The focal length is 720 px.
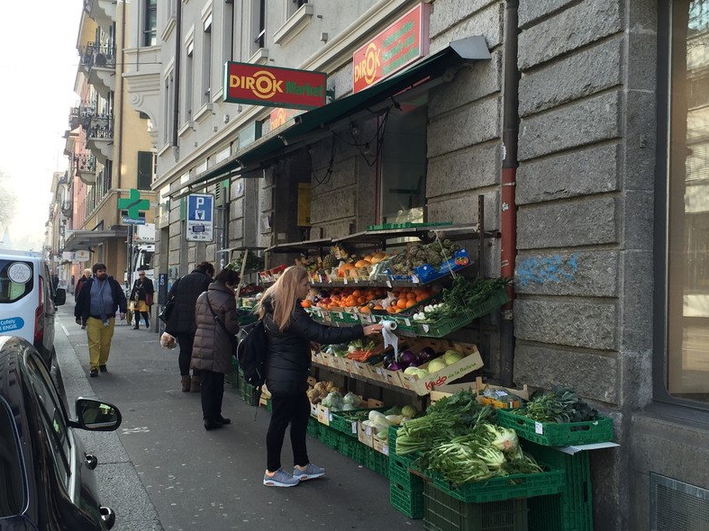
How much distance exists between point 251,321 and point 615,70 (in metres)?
6.62

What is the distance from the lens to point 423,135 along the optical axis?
8658 mm

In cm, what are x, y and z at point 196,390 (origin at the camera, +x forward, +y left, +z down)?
(1062, 233, 185)

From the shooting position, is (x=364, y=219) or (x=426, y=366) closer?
(x=426, y=366)

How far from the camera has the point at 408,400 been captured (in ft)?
25.0

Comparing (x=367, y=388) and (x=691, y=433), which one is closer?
(x=691, y=433)

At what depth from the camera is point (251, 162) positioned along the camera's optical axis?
439 inches

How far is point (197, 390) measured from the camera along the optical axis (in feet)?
34.9

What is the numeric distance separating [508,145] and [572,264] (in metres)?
1.36

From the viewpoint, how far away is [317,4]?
10825mm

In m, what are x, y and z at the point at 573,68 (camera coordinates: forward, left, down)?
(5.30, -1.62, -1.46)

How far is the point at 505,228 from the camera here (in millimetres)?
6022

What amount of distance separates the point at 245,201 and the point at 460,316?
891 centimetres

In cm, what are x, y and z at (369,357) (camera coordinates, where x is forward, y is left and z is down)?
(705, -15, 91)

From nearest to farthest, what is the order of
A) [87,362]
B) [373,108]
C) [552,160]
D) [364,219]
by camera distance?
[552,160], [373,108], [364,219], [87,362]

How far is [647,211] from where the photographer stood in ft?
16.1

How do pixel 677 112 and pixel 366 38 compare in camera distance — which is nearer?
pixel 677 112

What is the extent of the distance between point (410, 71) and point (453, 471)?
3.76 m

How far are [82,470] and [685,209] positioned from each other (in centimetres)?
407

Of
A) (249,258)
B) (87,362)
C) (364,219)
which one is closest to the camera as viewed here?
(364,219)

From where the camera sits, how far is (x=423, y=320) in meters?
5.71

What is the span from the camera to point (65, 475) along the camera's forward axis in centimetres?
234

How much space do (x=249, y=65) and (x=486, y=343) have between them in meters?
4.89
